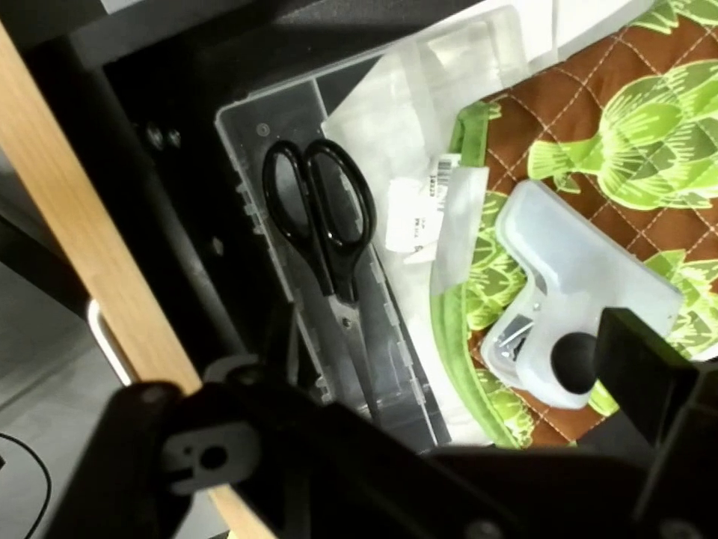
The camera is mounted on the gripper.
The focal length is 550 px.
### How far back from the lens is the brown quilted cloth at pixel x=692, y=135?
0.217 meters or so.

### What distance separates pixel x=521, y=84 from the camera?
0.211 meters, roughly.

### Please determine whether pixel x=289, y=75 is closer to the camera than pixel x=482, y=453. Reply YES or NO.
NO

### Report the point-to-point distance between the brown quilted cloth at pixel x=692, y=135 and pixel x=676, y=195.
That's roughly 0.024 meters.

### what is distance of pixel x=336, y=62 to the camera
It's roughly 0.242 meters from the lens.

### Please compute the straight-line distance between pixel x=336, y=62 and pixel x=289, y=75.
That's roughly 0.022 meters.

